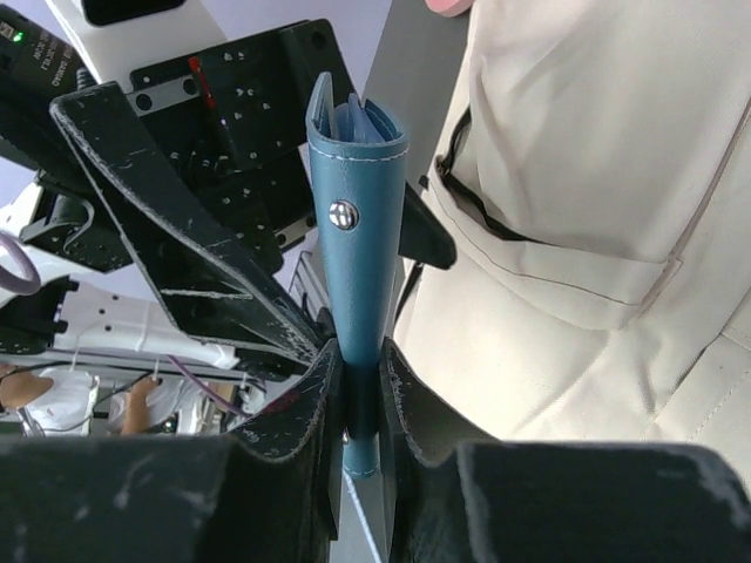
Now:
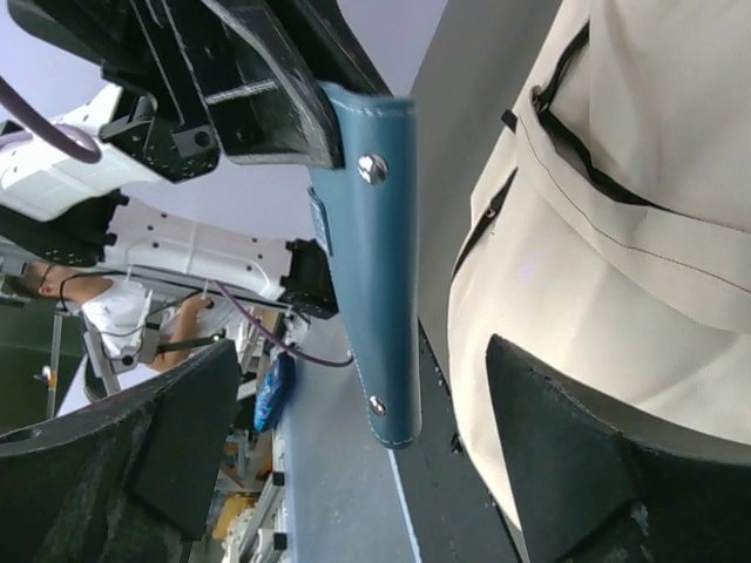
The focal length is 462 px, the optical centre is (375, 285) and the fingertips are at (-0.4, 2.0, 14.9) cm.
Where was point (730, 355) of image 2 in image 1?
[607, 350]
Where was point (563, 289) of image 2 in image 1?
[480, 317]
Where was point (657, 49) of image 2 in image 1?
[516, 125]
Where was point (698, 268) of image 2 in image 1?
[569, 283]
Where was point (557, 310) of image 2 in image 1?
[478, 336]
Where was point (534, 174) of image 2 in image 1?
[446, 225]
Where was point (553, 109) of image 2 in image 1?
[453, 172]
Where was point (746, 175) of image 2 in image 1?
[586, 211]
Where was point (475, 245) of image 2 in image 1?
[410, 293]
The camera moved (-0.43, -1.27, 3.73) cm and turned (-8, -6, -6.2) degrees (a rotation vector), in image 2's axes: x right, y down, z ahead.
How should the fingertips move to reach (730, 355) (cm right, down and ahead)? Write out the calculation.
Same point in image 1: (607, 350)
Lens distortion: small
With the camera's turn undone = (607, 350) rotated by (8, 6, 6.2) degrees = (662, 315)
Disparity in x = 662 - 730 = -68 px
Pixels from centre = 662 - 375 = 287 px
Depth = (focal length × move right - pixels from centre × move ahead) / disparity = (462 × (-0.43) - 287 × 3.73) / (-68) = (-198.66 - 1070.51) / (-68) = -1269.17 / (-68) = 18.7 cm
Right of the camera ≈ 14.6 cm
Down from the camera ≈ 2.9 cm
From the fingertips = (right, down, depth) - fingertips = (14.6, 2.9, 18.7) - (-0.4, 2.0, 14.9) = (15.0, 0.9, 3.8) cm
Would closing now pinch that exact spot? no
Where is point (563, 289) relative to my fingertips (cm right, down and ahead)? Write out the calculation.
Same point in image 1: (480, 317)
Lens distortion: small
With the camera's turn undone = (480, 317) rotated by (8, 6, 6.2) degrees = (531, 267)
Disparity in x = 531 - 563 = -32 px
Pixels from centre = 531 - 375 = 156 px
Depth = (focal length × move right - pixels from centre × move ahead) / disparity = (462 × (-0.43) - 156 × 3.73) / (-32) = (-198.66 - 581.88) / (-32) = -780.54 / (-32) = 24.4 cm
Right of the camera = (x - centre x) × depth / focal length = (563 - 375) × 24.4 / 462 = 9.9 cm
Down from the camera = (y - centre y) × depth / focal length = (289 - 285) × 24.4 / 462 = 0.2 cm
From the fingertips = (right, down, depth) - fingertips = (9.9, 0.2, 24.4) - (-0.4, 2.0, 14.9) = (10.3, -1.8, 9.5) cm
Would closing now pinch that exact spot? no
